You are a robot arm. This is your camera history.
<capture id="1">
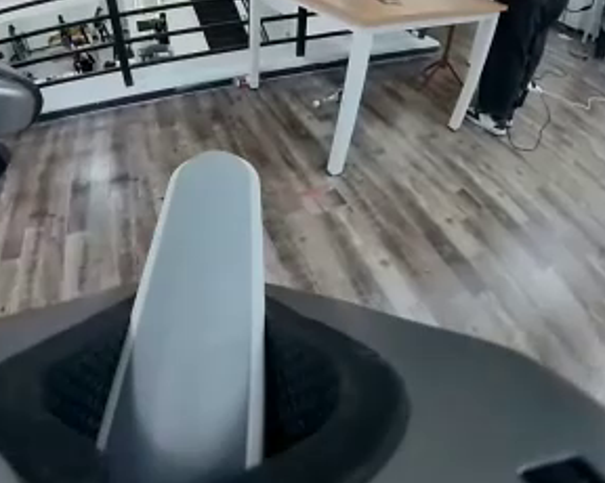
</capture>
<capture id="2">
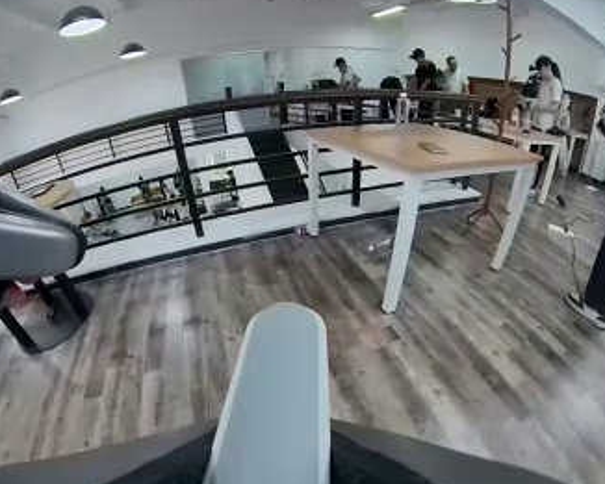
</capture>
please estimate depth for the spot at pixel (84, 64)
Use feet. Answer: 15.5 ft.
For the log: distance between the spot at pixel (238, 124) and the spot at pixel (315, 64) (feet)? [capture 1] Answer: 3.0 ft.
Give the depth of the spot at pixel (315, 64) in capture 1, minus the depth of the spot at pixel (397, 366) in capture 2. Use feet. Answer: 3.3 ft.
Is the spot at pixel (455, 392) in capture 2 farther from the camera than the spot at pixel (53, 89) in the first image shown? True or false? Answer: False.
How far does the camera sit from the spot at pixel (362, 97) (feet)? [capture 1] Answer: 6.5 ft.
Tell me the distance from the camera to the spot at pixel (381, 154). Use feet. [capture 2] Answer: 3.8 ft.
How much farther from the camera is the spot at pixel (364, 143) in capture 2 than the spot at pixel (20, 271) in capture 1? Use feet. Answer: 1.3 ft.
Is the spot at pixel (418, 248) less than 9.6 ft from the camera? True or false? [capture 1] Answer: True.
